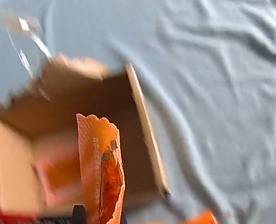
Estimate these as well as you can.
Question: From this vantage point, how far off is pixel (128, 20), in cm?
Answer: About 48.1 cm.

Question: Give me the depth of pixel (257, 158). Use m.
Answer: That's 0.298 m.

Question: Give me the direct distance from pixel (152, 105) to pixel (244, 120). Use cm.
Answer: Best guess: 13.7 cm.

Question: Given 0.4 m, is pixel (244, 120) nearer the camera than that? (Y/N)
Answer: Y

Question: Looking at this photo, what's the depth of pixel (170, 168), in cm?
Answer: The camera is 32.3 cm from pixel (170, 168).

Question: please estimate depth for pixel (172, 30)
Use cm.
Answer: Depth: 43.7 cm.

